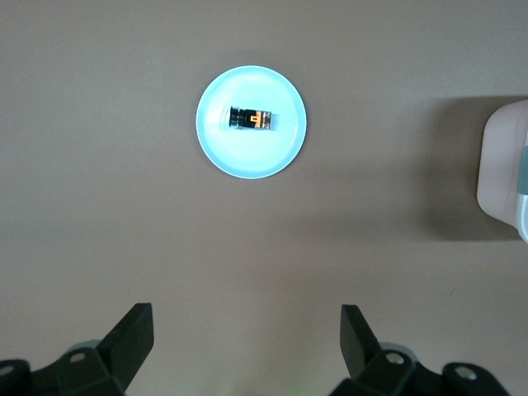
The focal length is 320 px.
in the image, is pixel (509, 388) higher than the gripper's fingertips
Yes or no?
No.
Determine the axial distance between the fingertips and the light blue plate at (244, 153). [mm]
Approximately 406mm.
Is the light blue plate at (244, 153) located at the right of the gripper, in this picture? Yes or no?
no
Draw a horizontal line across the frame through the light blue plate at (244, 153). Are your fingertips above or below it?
Below.
